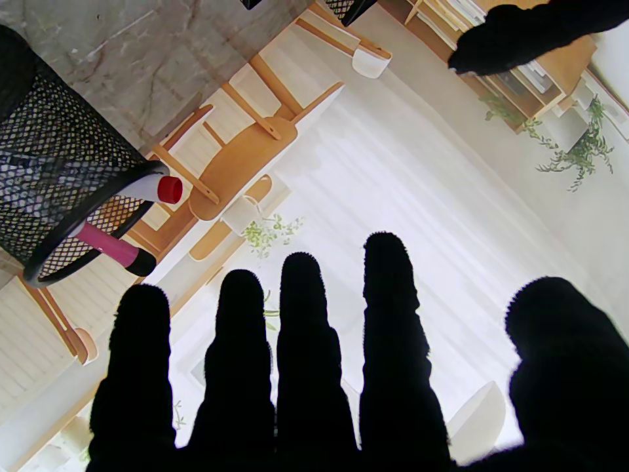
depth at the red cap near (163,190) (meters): 0.181
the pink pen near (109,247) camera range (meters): 0.218
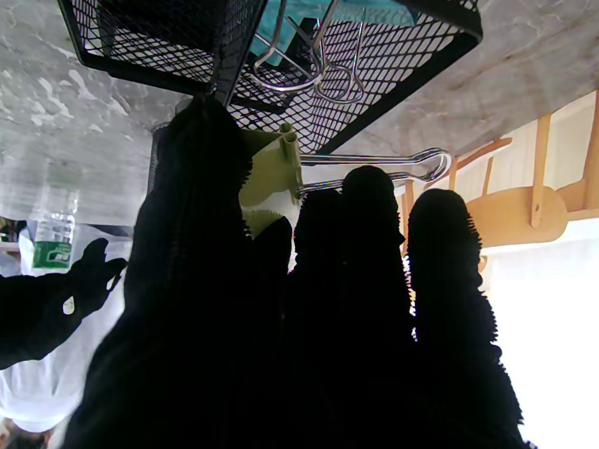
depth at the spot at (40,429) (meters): 1.145
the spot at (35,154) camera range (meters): 0.419
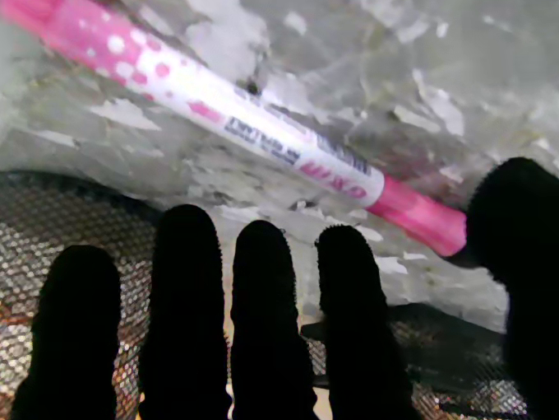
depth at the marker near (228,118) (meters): 0.102
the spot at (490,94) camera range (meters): 0.092
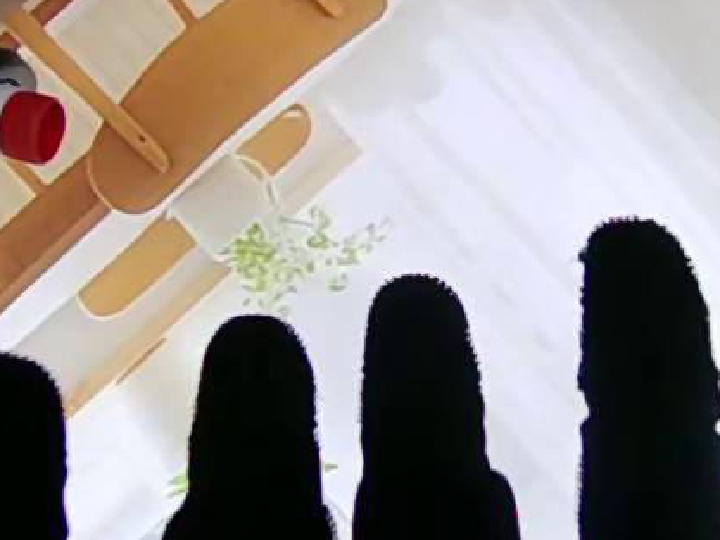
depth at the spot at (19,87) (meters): 0.194
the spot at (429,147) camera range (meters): 0.475
